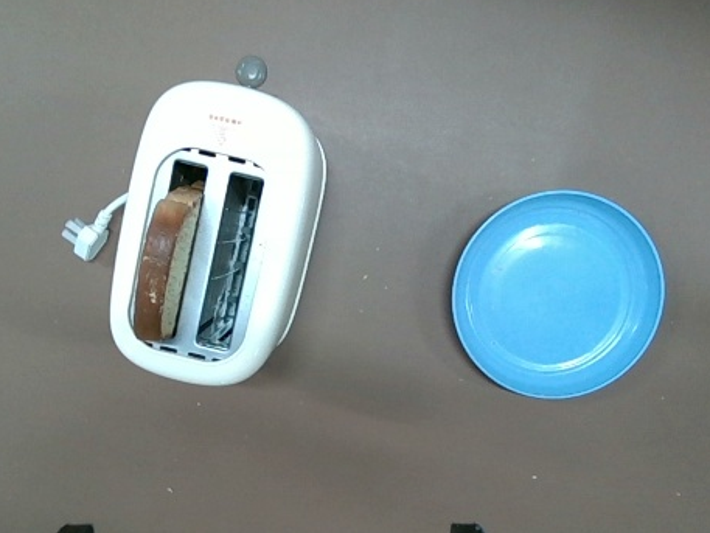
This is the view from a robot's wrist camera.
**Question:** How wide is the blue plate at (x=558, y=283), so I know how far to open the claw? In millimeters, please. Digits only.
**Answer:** 197

